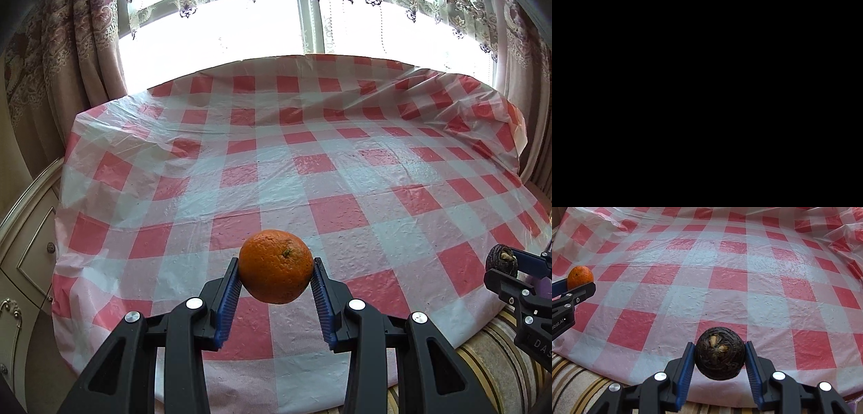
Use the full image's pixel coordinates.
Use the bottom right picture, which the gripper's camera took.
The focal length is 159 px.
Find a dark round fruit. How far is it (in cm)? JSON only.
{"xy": [719, 353], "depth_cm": 10.3}
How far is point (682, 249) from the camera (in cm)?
30.6
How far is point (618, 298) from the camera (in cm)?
20.8
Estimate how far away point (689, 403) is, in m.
0.127
